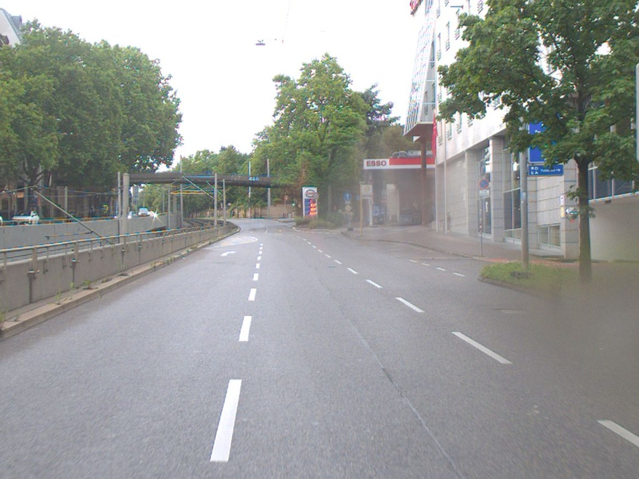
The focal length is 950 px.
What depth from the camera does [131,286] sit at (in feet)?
67.5

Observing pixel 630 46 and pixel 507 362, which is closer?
pixel 507 362

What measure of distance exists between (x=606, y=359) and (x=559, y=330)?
8.89ft

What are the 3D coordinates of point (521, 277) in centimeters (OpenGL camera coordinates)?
(471, -84, -2208)

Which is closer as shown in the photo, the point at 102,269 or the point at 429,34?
the point at 102,269

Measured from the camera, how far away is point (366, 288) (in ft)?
67.6

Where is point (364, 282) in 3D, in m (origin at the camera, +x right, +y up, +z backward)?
(1.07, -0.98, -22.52)

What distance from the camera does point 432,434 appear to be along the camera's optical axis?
268 inches

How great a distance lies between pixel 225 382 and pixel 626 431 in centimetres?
371

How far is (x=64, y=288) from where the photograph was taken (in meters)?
17.9

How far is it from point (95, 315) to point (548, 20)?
11.1m

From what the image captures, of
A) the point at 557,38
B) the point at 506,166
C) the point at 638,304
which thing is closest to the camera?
the point at 638,304

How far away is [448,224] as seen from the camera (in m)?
64.9

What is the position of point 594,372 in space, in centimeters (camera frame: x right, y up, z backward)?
(278, -129, -960)

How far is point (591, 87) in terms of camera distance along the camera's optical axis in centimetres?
2017

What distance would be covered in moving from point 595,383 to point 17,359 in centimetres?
588

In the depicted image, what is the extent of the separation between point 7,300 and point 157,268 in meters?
13.9

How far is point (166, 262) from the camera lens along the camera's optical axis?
101ft

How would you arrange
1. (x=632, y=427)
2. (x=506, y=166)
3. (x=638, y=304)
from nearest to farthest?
1. (x=632, y=427)
2. (x=638, y=304)
3. (x=506, y=166)

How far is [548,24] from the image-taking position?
19749 millimetres

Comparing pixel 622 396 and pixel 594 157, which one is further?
pixel 594 157

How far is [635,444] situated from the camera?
6.58 m

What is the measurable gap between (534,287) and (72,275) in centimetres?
957
